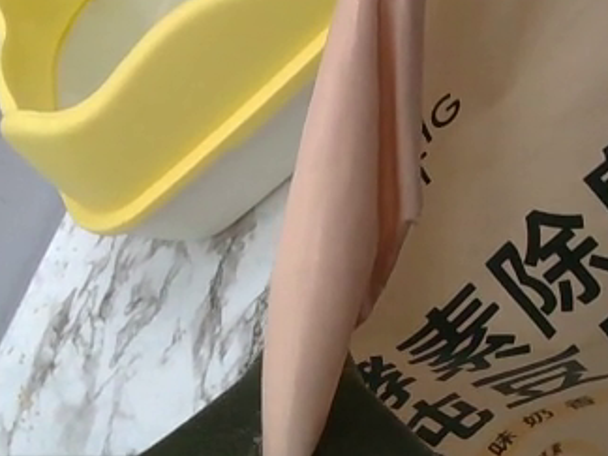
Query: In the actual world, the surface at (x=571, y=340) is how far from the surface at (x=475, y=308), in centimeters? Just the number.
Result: 2.8
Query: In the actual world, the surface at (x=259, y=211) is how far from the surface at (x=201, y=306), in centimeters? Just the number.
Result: 7.9
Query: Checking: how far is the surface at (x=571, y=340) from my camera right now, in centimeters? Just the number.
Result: 17.3
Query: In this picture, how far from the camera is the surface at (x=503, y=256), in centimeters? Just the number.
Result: 16.2
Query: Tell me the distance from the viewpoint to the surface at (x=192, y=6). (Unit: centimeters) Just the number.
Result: 40.0
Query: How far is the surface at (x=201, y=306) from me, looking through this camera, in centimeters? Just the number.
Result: 52.1
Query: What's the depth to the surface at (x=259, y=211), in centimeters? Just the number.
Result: 52.2
